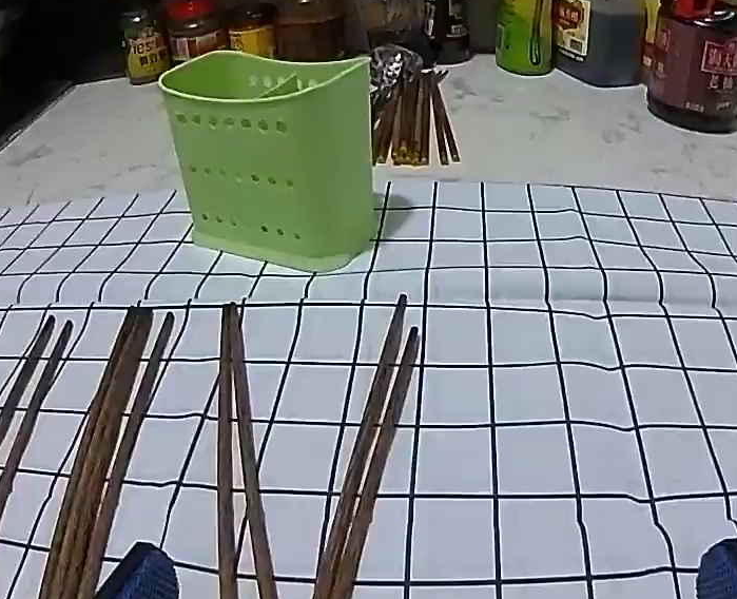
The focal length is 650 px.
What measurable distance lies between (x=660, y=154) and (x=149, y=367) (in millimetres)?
445

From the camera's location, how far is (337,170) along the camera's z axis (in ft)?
1.357

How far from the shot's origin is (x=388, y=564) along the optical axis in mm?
263

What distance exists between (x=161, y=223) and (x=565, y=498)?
0.389m

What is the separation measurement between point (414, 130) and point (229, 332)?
0.292 meters

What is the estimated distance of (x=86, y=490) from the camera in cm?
31.2

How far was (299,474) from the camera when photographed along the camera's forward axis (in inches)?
12.10

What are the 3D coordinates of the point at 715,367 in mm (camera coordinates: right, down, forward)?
(191, 35, 321)

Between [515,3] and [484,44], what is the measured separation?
116 mm

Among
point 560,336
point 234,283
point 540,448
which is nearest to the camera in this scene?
point 540,448

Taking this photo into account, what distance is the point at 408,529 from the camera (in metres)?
0.275

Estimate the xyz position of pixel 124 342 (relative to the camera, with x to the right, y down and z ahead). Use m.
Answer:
(-0.159, 0.025, 0.404)

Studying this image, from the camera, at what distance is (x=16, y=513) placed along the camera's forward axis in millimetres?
307

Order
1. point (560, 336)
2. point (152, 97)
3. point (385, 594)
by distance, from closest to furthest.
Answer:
point (385, 594) → point (560, 336) → point (152, 97)

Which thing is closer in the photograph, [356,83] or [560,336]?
[560,336]

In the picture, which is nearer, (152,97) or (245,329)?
(245,329)

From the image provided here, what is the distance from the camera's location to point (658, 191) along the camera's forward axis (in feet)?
1.550

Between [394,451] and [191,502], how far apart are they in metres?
0.104

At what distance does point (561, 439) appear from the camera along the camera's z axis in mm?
300

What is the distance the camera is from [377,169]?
1.769 ft

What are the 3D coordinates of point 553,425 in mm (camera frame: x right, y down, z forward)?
(91, 62, 308)

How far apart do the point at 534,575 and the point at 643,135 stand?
449 millimetres

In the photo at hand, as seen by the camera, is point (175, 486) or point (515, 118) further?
point (515, 118)
